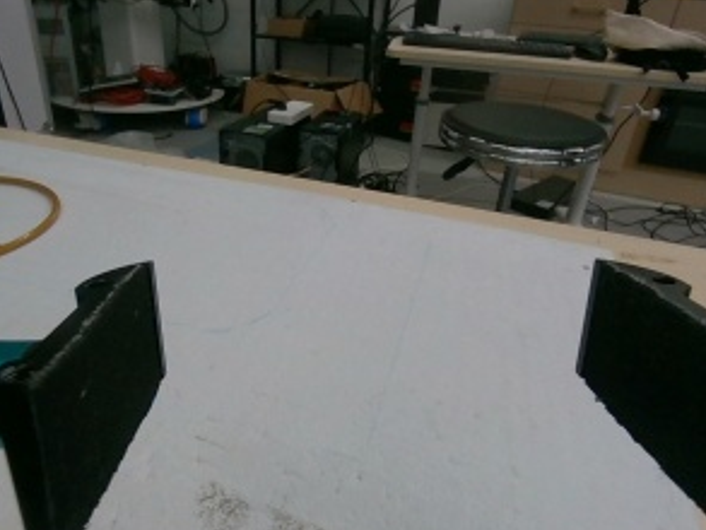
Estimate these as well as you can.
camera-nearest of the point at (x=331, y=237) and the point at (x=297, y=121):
The point at (x=331, y=237).
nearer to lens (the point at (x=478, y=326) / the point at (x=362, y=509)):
The point at (x=362, y=509).
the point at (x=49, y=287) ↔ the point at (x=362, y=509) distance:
216 millimetres.
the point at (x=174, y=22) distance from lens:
2989 millimetres.
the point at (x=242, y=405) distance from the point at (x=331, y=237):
172 millimetres.
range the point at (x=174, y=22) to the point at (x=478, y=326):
3257 millimetres.
